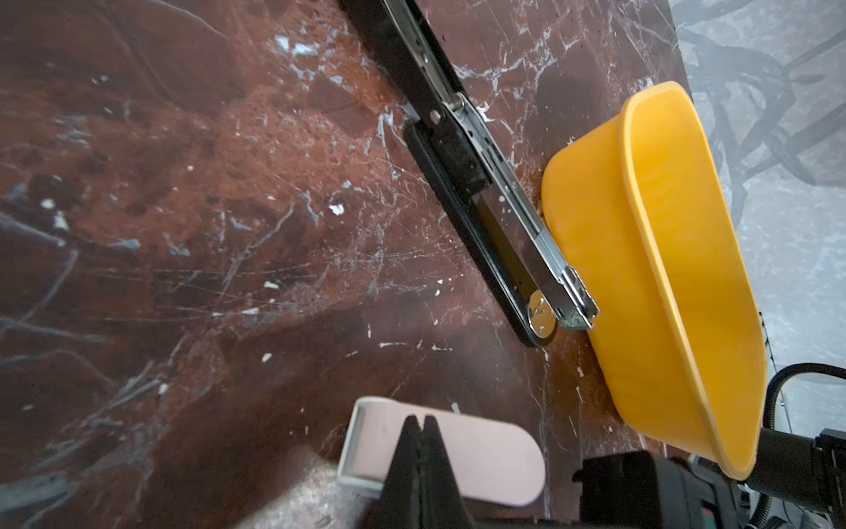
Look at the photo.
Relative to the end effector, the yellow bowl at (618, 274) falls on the right.
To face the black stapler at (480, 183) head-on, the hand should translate 32mm right and 53mm up.
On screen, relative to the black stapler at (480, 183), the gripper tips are lower.
